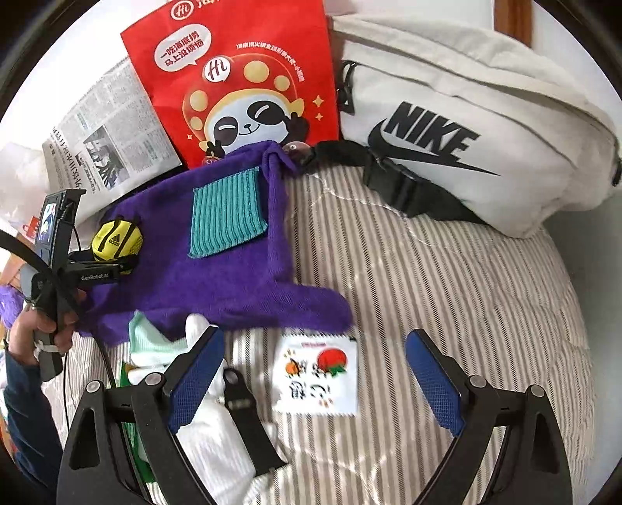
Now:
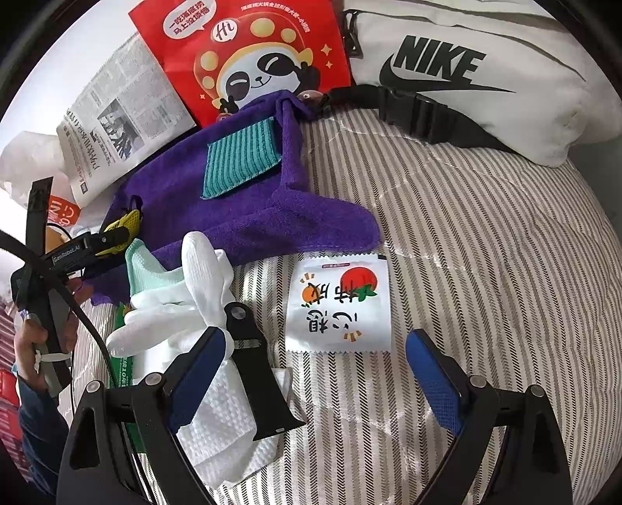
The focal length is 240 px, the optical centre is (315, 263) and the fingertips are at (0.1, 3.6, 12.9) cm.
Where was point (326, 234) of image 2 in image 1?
[306, 315]
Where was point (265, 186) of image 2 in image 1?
[250, 251]
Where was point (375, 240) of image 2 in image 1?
[348, 322]
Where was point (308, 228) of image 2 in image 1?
[291, 313]
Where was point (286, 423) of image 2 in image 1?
[275, 464]
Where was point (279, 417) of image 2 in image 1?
[270, 461]
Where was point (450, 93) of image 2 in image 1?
[436, 167]
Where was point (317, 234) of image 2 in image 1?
[298, 314]
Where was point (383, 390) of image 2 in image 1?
[349, 441]
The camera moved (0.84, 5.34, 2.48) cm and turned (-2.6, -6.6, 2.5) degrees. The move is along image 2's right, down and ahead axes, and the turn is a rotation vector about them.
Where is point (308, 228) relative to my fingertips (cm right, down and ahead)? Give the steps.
In image 1: (291, 313)
Lens distortion: small
With the camera's turn undone = (291, 313) rotated by (2.6, 6.6, -2.5) degrees = (321, 302)
Parallax in y = 302 - 228 = 74 px
Pixels from centre = 302 - 263 = 39 px
Depth = (focal length * move down - pixels from centre * move ahead) / parallax = (240 * 5.34 - 39 * 2.48) / 74 = (1281.6 - 96.72) / 74 = 1184.88 / 74 = 16.0 cm
Right of the camera = (x - centre x) * depth / focal length = (308 - 315) * 16.0 / 240 = -0.5 cm
Down from the camera = (y - centre y) * depth / focal length = (228 - 263) * 16.0 / 240 = -2.3 cm
Offset = (right, down, depth) - fingertips = (-0.5, -2.3, 16.0) - (0.1, 3.6, 12.9) = (-0.6, -5.9, 3.1) cm
Would closing now pinch that exact spot? no
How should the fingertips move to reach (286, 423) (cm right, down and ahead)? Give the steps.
In image 1: (275, 464)
Lens distortion: too large to triangulate
Estimated depth: about 11.4 cm
Right of the camera: about -1.7 cm
Down from the camera: about 9.2 cm
Offset = (right, down, depth) - fingertips = (-1.7, 9.2, 11.4) - (0.1, 3.6, 12.9) = (-1.8, 5.6, -1.5) cm
Would closing now pinch that exact spot? no
